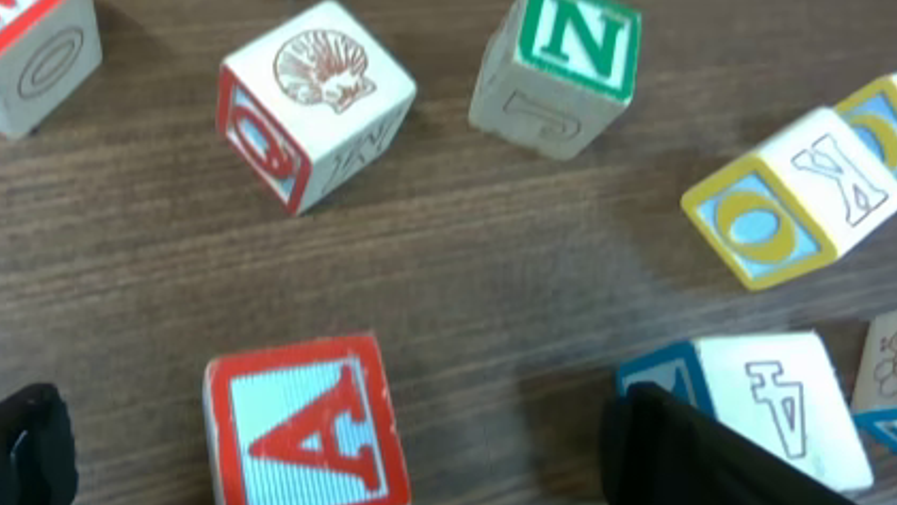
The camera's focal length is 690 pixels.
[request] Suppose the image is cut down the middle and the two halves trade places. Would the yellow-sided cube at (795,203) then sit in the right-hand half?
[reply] no
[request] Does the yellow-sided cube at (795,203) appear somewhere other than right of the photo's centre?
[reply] no
